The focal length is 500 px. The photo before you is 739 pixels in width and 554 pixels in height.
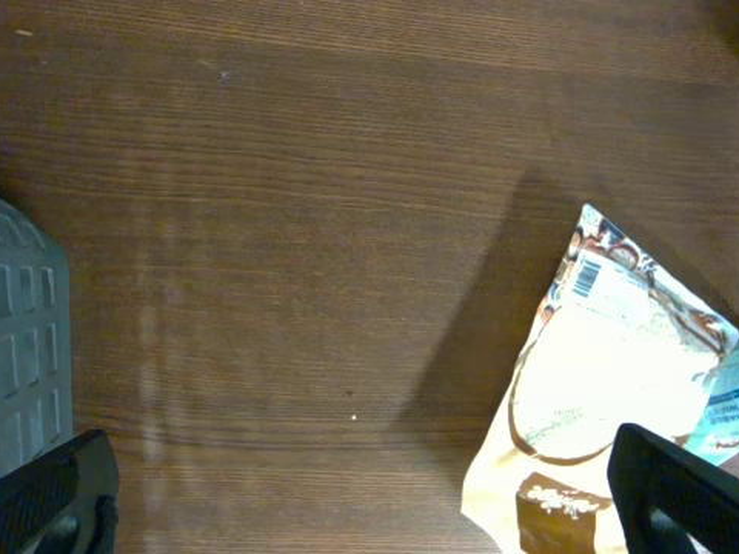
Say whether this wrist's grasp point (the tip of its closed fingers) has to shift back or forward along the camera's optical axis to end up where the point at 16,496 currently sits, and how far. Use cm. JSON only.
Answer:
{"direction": "back", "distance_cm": 2.7}

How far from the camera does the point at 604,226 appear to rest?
0.33 m

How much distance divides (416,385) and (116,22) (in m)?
0.31

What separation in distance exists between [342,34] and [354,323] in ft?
0.63

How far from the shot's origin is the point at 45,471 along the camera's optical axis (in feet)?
0.24

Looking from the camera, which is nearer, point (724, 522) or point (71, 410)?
point (724, 522)

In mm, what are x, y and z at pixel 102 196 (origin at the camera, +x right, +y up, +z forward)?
(-173, 52, 320)

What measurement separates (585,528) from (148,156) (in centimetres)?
38.0

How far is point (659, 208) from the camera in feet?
1.16

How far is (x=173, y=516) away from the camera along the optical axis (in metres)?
0.33

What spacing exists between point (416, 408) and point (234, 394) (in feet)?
0.40

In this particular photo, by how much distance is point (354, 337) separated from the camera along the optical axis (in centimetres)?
33.5

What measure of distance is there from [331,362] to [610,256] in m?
0.20

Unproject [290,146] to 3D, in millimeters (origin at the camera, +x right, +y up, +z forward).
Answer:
(-52, 86, 330)

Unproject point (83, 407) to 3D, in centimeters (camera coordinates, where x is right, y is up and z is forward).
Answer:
(-18.6, -8.5, 32.1)

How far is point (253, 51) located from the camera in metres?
0.33

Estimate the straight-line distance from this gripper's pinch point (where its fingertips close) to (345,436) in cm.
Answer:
25.2

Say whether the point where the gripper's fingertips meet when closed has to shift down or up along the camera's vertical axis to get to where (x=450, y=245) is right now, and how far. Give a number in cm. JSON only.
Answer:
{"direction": "up", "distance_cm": 5.5}

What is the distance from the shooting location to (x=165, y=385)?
325 millimetres

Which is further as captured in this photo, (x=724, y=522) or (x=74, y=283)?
(x=74, y=283)

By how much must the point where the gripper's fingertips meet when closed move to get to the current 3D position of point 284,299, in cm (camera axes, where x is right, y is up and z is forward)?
(-5.5, 1.9, 23.6)

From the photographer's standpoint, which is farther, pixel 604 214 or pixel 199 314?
pixel 604 214

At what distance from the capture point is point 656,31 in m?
0.35

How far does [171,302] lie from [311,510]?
0.549 feet

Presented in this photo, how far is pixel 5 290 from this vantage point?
9.52 inches
